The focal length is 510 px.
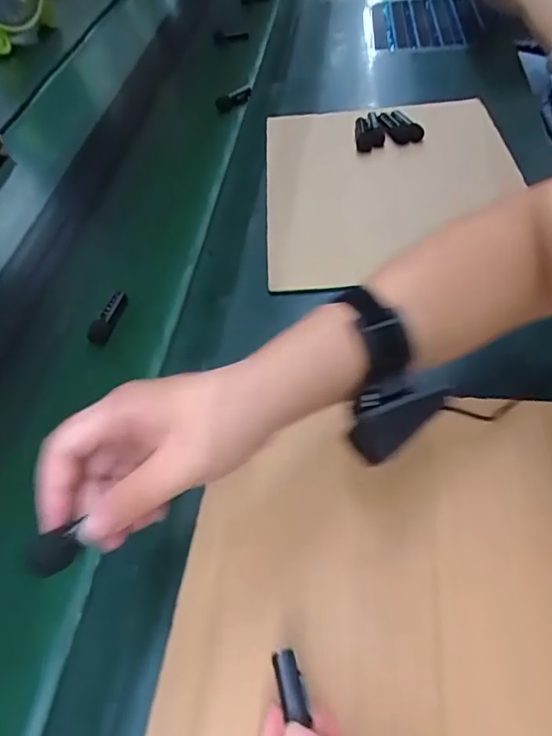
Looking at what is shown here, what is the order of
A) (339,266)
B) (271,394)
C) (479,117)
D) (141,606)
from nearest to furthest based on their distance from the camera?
1. (271,394)
2. (141,606)
3. (479,117)
4. (339,266)

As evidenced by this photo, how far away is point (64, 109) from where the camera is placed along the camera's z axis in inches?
45.03

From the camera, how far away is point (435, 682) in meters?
0.327

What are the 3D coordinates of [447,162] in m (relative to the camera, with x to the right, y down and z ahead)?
(0.230, -0.277, 0.687)

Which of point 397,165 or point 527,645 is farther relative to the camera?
point 397,165

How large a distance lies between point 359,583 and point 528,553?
11.7 cm

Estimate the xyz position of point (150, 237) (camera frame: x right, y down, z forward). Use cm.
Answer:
(-30.0, -31.3, 123.2)

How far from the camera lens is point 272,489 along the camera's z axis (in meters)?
0.371

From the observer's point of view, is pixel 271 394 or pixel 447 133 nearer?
pixel 271 394

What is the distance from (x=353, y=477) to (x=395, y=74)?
0.700 metres

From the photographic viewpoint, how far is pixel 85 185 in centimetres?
104.0

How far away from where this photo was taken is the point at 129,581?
35.8cm

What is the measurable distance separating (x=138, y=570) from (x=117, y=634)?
0.132ft

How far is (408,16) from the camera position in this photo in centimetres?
83.3

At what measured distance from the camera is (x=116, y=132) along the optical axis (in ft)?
3.339

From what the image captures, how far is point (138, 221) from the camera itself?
119.6 cm

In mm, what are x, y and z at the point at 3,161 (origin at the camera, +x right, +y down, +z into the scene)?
(-417, -316, 789)

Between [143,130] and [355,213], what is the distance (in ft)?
1.889

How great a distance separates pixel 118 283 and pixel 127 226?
0.440 ft

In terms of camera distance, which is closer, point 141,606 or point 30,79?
point 141,606

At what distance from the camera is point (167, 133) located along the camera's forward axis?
1.096 m

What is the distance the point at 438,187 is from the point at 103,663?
676mm

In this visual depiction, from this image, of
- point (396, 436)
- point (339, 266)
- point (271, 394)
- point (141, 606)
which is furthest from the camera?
point (339, 266)
